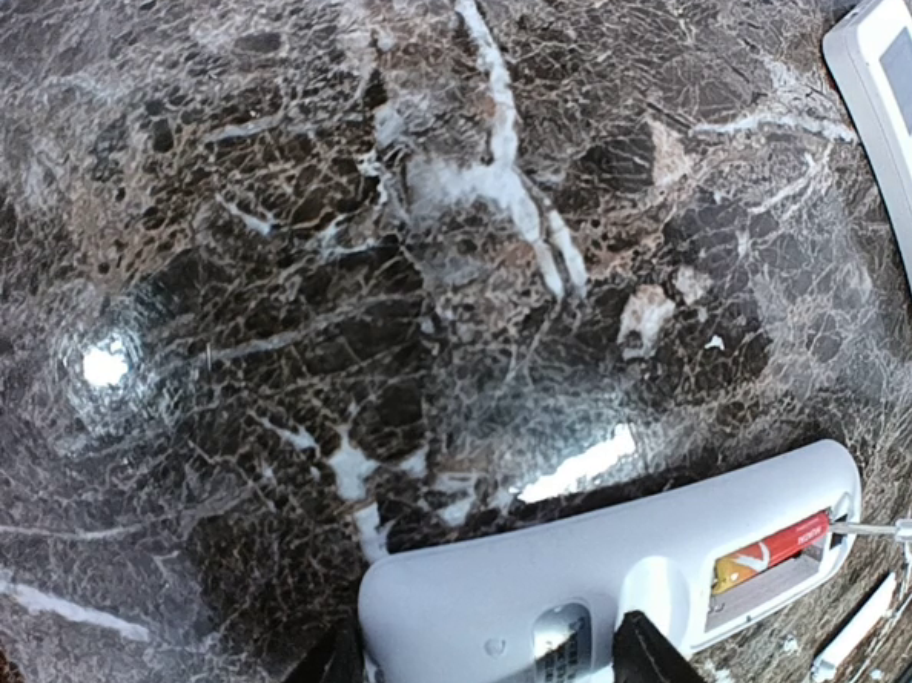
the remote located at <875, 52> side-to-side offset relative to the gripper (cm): right: 11.3
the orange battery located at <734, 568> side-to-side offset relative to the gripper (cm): right: 5.5
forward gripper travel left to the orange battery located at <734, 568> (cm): 1.4
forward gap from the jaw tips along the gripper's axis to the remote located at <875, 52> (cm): 7.0
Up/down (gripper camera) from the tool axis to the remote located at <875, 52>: up
